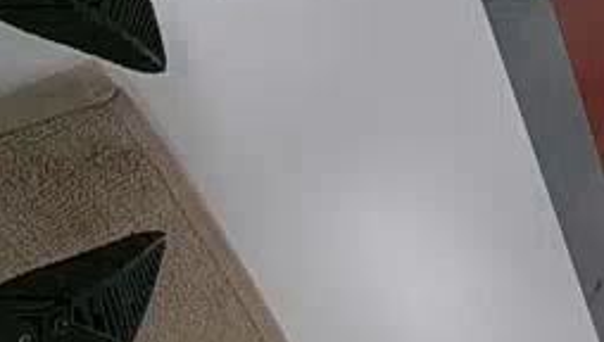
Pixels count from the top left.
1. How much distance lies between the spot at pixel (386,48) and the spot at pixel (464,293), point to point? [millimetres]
169
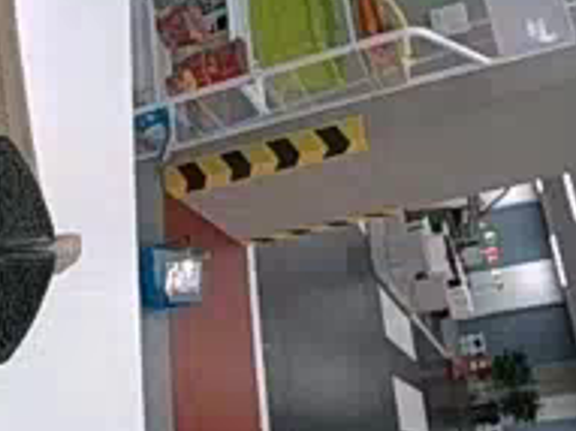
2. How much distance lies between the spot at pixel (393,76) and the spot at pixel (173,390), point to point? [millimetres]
1287
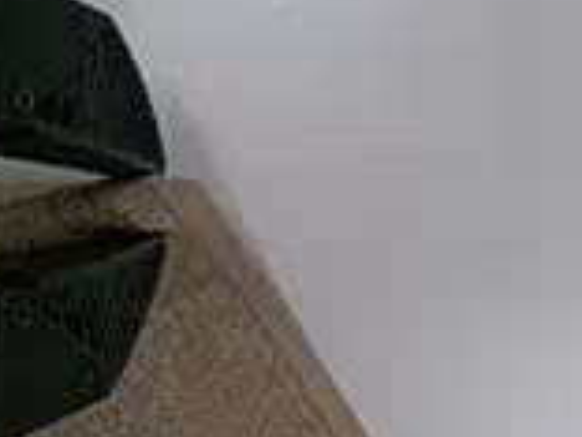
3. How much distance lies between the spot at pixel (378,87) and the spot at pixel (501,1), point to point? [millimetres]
65
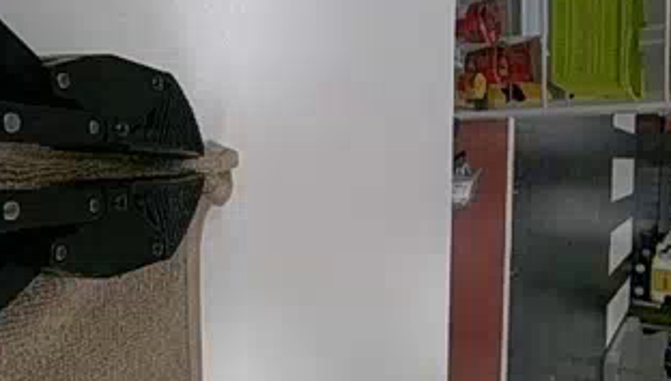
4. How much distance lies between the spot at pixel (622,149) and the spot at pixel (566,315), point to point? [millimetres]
3265
